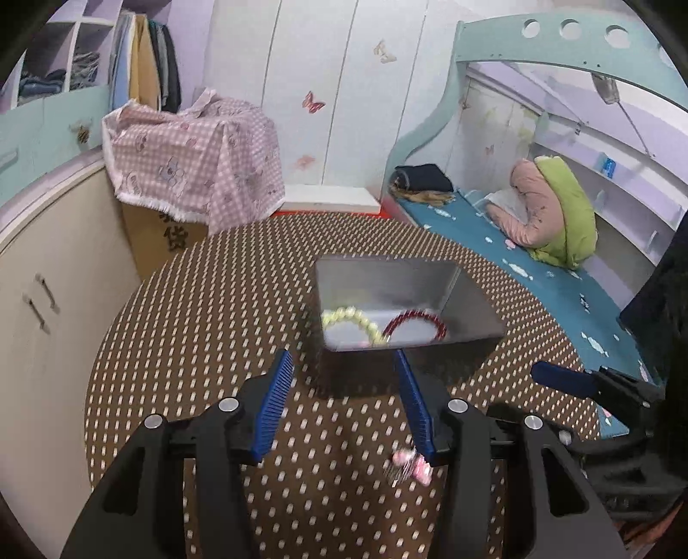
Depth estimate for the surface at <127, 219>, please. Give it in cm. Leave out the unit.

69.8

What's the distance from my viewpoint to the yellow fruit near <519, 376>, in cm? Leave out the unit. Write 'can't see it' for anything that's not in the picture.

can't see it

Is a round table visible?

yep

What's the distance to the dark metal tin near <469, 301> from the camera position, in cm? Leave out the unit. Write 'can't see it' for anything that's not in the picture.

23.0

Is there a pink checked cloth in view?

yep

Quick sanity check: the surface at <480, 186> more than 300 centimeters out from the camera?

nope

